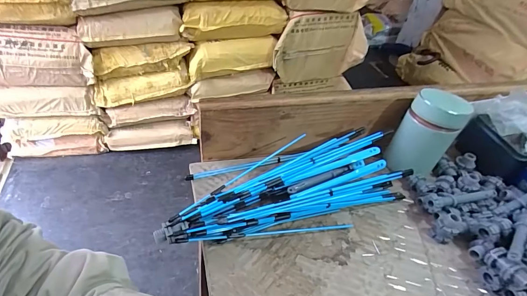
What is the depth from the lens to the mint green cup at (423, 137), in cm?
42.8
